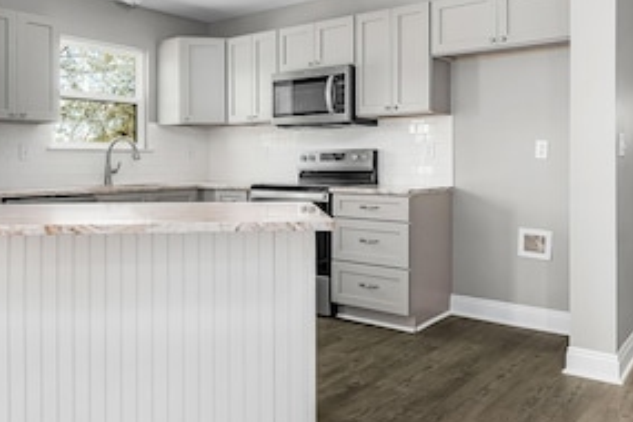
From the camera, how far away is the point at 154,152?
221 inches

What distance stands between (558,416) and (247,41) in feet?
12.4

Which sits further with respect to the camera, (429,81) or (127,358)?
(429,81)

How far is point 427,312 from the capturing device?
432cm

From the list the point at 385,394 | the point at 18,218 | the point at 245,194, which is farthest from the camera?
the point at 245,194

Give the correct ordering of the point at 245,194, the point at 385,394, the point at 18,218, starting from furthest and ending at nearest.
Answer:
the point at 245,194, the point at 385,394, the point at 18,218

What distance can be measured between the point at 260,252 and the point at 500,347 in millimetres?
2132

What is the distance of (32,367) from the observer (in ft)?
7.21

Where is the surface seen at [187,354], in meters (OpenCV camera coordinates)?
(-0.45, 0.49, 2.26)

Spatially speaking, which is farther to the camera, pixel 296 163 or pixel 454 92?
pixel 296 163

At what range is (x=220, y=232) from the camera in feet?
6.98

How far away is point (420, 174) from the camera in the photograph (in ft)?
15.5

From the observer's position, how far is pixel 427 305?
432cm

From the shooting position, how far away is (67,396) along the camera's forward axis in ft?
7.32

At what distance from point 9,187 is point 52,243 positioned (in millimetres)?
2870

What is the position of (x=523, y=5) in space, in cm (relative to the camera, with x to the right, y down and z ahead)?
(127, -127, 384)

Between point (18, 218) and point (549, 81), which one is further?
point (549, 81)

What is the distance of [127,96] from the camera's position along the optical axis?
5.41 metres

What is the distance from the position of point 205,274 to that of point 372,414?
111 centimetres

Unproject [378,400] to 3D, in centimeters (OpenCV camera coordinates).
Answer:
(29, 87, 303)

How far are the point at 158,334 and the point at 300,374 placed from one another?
1.70 ft

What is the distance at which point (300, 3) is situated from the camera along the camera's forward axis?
5.28 metres

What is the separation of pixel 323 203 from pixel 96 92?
214 cm
